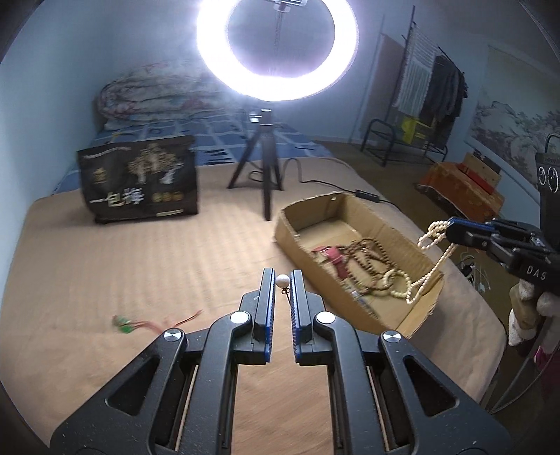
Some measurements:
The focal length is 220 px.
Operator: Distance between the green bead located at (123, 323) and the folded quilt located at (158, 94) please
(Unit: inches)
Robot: 39.4 in
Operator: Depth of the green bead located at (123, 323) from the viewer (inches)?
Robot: 7.7 in
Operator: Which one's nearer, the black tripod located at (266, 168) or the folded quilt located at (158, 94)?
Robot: the black tripod
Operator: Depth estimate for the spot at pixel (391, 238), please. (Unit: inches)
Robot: 13.9 in
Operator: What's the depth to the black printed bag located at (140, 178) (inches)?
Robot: 12.2 in
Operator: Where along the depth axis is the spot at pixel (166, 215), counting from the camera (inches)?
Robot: 14.2 in
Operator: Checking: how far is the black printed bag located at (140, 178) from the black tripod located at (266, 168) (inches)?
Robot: 9.1 in
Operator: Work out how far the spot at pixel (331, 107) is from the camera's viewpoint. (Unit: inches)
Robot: 70.6 in
